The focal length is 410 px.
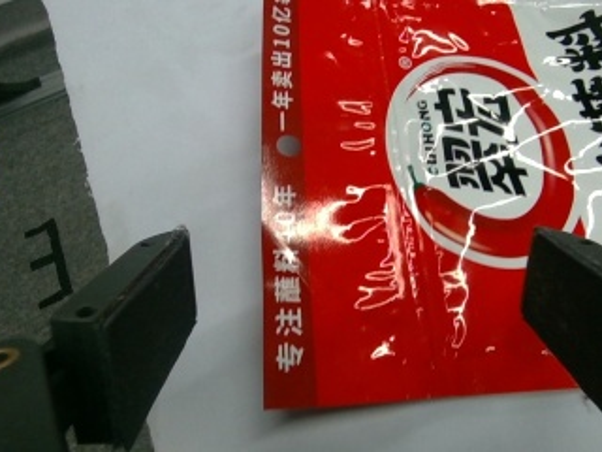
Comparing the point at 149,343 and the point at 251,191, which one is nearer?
the point at 149,343

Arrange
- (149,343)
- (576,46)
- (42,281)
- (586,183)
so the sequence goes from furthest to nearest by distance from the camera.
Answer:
(42,281) → (576,46) → (586,183) → (149,343)

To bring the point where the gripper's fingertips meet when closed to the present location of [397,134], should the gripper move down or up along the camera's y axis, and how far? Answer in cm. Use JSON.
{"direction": "up", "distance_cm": 4.0}

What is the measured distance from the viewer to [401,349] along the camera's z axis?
0.380ft

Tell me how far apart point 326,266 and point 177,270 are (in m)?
0.050

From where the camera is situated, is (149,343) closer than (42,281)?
Yes

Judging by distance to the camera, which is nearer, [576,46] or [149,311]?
[149,311]

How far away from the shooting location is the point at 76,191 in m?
0.949

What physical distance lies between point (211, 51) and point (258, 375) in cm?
14.6

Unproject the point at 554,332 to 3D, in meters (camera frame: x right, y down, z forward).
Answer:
(0.053, 0.022, 0.084)

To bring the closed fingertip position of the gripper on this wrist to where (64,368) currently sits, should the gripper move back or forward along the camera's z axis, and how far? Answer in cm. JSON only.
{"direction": "back", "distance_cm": 4.9}

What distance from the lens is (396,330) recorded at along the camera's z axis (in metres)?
0.118

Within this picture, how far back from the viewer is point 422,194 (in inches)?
5.33

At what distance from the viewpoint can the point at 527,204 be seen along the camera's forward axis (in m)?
0.131

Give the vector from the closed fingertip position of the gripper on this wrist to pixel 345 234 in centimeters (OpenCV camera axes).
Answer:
(0.0, -0.5, 1.7)

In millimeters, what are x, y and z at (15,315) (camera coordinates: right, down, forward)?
(-573, 180, 839)

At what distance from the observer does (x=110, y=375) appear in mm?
64

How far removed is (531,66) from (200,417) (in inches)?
6.71

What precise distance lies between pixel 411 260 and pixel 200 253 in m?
0.072

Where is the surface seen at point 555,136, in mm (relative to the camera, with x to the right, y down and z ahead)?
(90, -32, 140)

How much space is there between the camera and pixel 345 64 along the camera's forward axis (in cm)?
15.5

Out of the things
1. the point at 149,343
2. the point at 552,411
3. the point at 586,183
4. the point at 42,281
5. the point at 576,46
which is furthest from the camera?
the point at 42,281

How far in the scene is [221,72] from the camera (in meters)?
0.185

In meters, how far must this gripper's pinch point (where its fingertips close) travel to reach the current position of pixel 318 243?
0.017

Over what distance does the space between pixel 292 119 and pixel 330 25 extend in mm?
47

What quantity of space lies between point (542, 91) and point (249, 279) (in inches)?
5.02

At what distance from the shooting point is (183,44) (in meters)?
0.196
